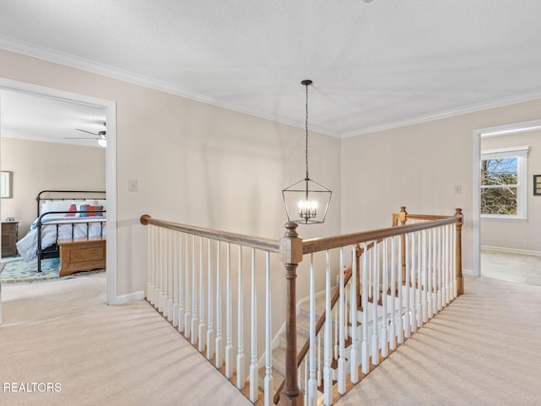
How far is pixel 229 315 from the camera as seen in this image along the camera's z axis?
1.66m

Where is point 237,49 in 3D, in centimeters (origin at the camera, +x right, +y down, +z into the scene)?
(-28, -130, 237)

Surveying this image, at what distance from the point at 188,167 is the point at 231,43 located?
1.49 metres

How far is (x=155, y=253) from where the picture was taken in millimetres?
2803

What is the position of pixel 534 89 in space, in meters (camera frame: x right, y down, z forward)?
(3.06, -1.31, 3.12)

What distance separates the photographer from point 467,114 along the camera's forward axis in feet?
12.3

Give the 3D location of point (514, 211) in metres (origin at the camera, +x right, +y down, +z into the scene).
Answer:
(5.01, 0.18, 5.54)

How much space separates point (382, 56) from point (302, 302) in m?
3.49

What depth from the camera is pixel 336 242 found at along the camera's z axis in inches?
55.5

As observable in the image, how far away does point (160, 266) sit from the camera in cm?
266

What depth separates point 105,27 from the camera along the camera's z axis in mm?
2093

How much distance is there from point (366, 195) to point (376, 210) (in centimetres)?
33

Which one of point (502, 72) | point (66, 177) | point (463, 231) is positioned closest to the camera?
point (502, 72)

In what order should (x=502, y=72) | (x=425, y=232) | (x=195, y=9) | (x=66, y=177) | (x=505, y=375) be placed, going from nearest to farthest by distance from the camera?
(x=505, y=375), (x=195, y=9), (x=425, y=232), (x=502, y=72), (x=66, y=177)

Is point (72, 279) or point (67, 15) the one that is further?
point (72, 279)

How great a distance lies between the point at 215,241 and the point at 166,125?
4.87ft

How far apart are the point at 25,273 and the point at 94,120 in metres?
2.51

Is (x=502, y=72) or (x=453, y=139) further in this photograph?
(x=453, y=139)

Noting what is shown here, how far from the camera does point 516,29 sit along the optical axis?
6.60 feet

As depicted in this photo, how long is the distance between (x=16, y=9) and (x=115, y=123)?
102 centimetres

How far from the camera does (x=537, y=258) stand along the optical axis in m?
4.97

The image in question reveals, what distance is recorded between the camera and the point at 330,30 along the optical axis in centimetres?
208
